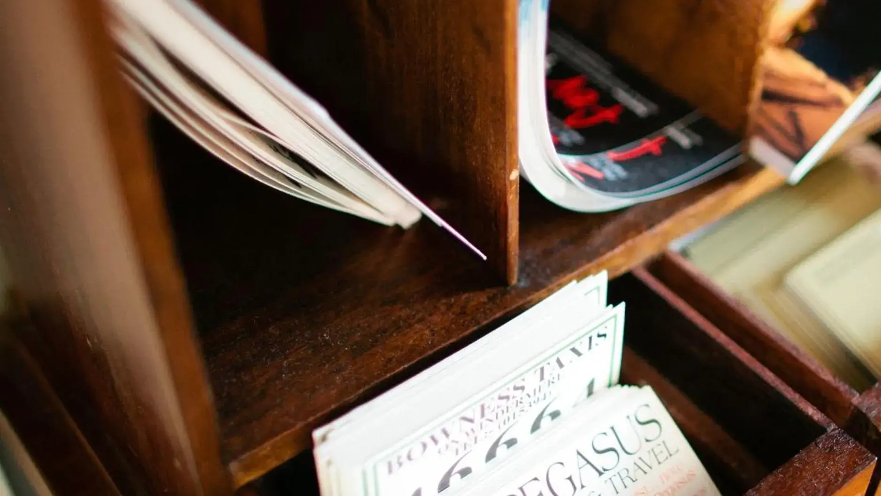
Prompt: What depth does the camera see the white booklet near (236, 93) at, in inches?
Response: 18.9 in

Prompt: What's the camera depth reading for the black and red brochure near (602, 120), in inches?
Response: 23.5 in

